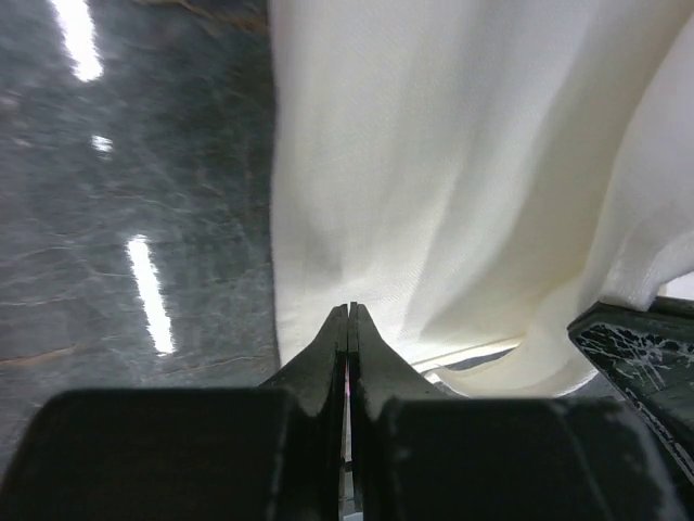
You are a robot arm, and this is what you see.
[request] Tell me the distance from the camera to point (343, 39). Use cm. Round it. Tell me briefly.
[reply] 10 centimeters from the camera.
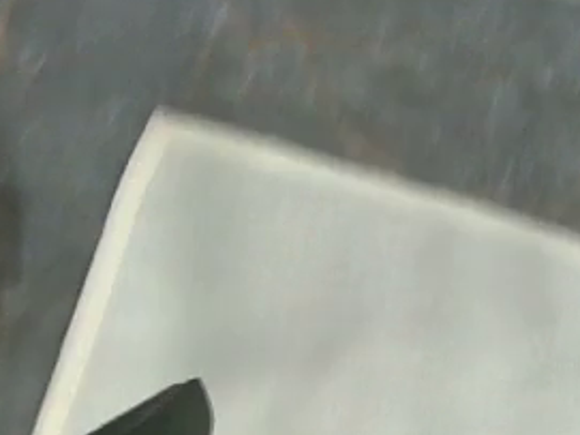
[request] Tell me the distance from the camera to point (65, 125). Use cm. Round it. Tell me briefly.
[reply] 30 centimeters from the camera.
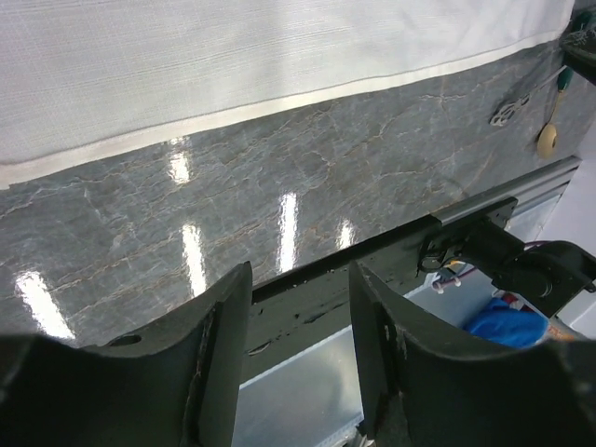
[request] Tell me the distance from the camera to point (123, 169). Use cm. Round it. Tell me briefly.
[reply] 19 centimeters from the camera.
